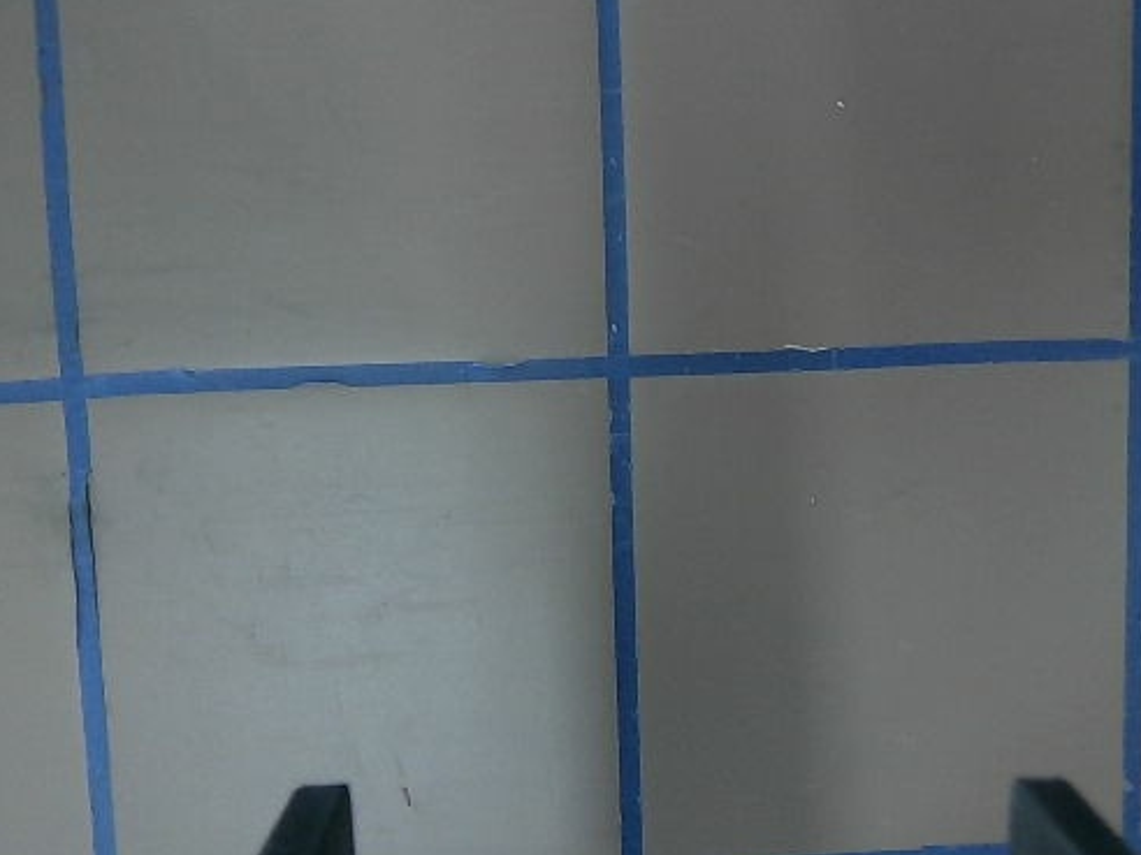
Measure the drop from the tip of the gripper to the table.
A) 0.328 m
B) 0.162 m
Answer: A
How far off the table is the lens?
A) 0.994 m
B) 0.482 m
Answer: B
